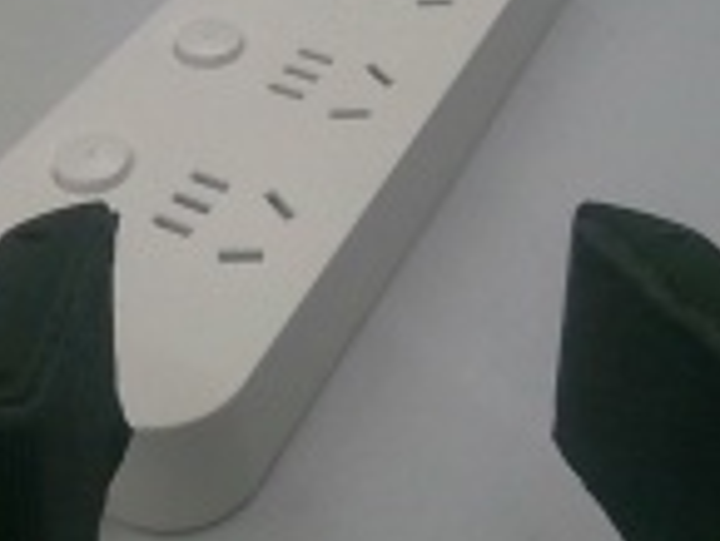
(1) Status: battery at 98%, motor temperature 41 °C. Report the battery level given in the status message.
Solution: The battery level is 98%.
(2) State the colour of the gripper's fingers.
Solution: Dark green, nearly black
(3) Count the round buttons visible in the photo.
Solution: Two
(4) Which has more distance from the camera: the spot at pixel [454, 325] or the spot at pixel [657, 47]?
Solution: spot at pixel [657, 47]
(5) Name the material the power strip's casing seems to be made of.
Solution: Plastic
